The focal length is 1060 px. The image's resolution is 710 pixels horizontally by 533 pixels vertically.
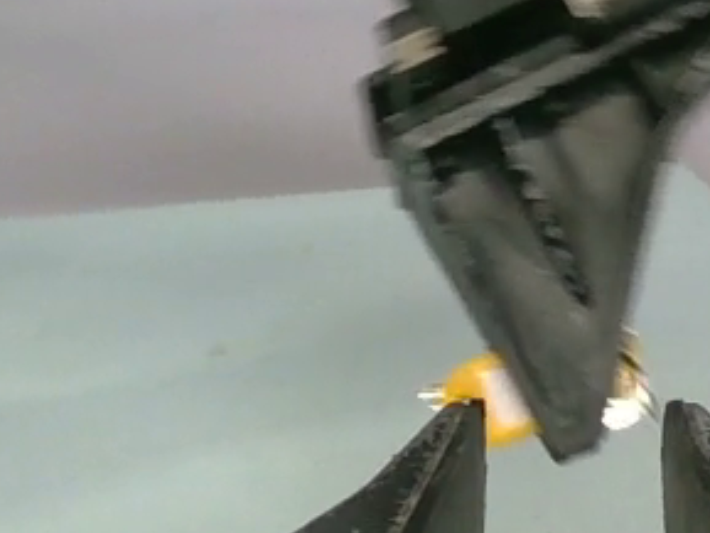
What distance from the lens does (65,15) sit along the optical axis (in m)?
0.764

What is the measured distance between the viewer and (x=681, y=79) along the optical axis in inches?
9.71

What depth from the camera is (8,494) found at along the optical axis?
541mm

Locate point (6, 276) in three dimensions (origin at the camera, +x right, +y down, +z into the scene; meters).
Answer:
(-0.204, 0.007, 0.693)

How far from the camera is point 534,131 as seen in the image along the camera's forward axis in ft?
0.822

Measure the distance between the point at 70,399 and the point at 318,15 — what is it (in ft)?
1.178

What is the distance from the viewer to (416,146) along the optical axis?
24.1 centimetres

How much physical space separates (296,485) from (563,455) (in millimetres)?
332

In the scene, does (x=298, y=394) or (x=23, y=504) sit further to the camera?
(x=298, y=394)

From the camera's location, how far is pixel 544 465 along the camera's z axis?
580 mm

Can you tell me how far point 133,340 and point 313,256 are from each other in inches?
5.67

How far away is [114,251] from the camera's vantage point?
724 millimetres

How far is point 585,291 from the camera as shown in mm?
246

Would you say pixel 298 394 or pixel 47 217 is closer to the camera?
pixel 298 394

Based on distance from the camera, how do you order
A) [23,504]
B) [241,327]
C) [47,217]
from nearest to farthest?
1. [23,504]
2. [241,327]
3. [47,217]

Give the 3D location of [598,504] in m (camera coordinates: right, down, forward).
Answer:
(0.132, 0.130, 0.557)

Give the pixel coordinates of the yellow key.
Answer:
[492,394]

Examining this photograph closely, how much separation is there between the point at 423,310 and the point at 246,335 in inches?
4.56
